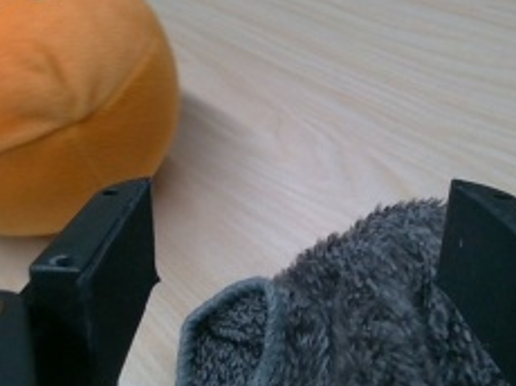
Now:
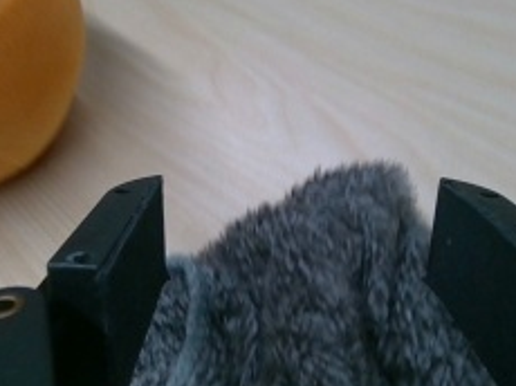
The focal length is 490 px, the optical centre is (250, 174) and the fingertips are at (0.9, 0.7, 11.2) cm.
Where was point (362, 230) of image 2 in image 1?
[421, 256]
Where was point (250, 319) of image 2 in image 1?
[321, 336]
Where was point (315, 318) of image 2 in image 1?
[384, 325]
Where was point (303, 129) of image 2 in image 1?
[361, 176]
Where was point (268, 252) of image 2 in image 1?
[337, 274]
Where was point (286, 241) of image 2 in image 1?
[353, 263]
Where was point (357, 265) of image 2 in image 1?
[418, 288]
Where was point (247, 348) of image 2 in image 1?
[319, 362]
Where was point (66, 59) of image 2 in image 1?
[168, 119]
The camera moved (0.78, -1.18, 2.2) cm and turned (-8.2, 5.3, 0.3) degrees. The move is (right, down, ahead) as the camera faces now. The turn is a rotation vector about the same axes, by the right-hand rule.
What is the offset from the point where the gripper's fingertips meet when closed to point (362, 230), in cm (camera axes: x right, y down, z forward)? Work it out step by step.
In image 1: (421, 256)
Lens distortion: small
Without the rotation = (421, 256) rotated by (8.2, -5.3, -0.3) degrees = (370, 183)
Parallax in y = 183 - 230 = -47 px
Pixels from centre = 183 - 174 = 9 px
Depth = (focal length * move down - pixels from centre * move ahead) / parallax = (490 * (-1.18) - 9 * 2.2) / (-47) = (-578.2 - 19.8) / (-47) = -598 / (-47) = 12.7 cm
Right of the camera = (x - centre x) * depth / focal length = (362 - 250) * 12.7 / 490 = 2.9 cm
Down from the camera = (y - centre y) * depth / focal length = (230 - 174) * 12.7 / 490 = 1.5 cm
Offset = (right, down, depth) - fingertips = (2.9, 1.5, 12.7) - (0.9, 0.7, 11.2) = (2.0, 0.8, 1.5) cm
If I closed now, would that point be between the fingertips? maybe
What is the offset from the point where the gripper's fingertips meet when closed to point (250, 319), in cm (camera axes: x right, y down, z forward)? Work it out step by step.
In image 1: (321, 336)
Lens distortion: small
Without the rotation = (321, 336) rotated by (8.2, -5.3, -0.3) degrees = (274, 260)
Parallax in y = 260 - 319 = -59 px
Pixels from centre = 260 - 174 = 86 px
Depth = (focal length * move down - pixels from centre * move ahead) / parallax = (490 * (-1.18) - 86 * 2.2) / (-59) = (-578.2 - 189.2) / (-59) = -767.4 / (-59) = 13.0 cm
Right of the camera = (x - centre x) * depth / focal length = (250 - 250) * 13.0 / 490 = 0.0 cm
Down from the camera = (y - centre y) * depth / focal length = (319 - 174) * 13.0 / 490 = 3.8 cm
Offset = (right, down, depth) - fingertips = (0.0, 3.8, 13.0) - (0.9, 0.7, 11.2) = (-0.9, 3.1, 1.8) cm
If I closed now, would that point be between the fingertips? no
